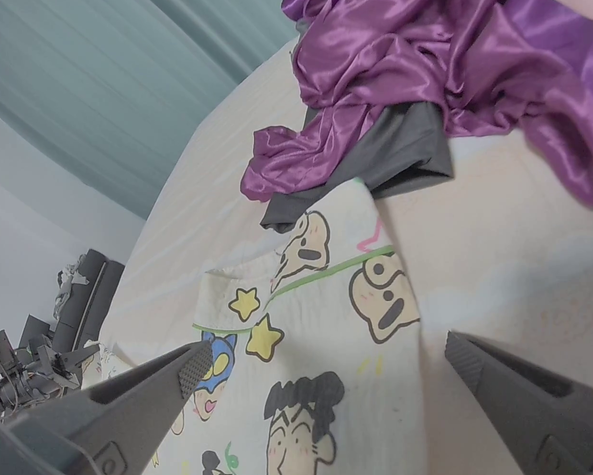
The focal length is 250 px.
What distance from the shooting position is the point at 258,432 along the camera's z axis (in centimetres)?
9.9

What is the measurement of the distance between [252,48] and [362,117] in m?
1.25

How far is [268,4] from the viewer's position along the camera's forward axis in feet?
2.78

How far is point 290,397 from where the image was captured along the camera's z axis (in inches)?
3.88

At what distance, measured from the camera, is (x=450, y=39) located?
98mm

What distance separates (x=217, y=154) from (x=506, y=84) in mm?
465

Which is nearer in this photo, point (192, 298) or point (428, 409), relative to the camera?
point (428, 409)

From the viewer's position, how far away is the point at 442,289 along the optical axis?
0.288 ft

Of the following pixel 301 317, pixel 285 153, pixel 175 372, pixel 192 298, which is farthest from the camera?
pixel 192 298

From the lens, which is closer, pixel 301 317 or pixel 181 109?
pixel 301 317

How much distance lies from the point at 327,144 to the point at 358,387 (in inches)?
5.48

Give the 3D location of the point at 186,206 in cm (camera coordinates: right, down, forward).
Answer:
(-19.4, -5.3, 41.6)

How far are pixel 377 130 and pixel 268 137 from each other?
10.8 centimetres

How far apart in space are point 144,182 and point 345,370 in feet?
7.00

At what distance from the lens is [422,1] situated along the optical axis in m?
0.10

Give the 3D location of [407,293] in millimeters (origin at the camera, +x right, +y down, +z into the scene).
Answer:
(43, 22, 90)

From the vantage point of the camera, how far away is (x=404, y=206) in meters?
0.12

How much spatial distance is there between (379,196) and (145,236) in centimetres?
64.8

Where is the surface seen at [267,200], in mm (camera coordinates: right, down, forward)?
(-26, -32, 212)

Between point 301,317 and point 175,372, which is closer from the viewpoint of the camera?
point 175,372

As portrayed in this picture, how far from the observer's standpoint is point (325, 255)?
0.373ft

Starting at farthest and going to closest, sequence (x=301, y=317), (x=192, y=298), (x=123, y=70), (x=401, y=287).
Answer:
(x=123, y=70)
(x=192, y=298)
(x=301, y=317)
(x=401, y=287)

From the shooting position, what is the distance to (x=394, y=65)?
0.11m
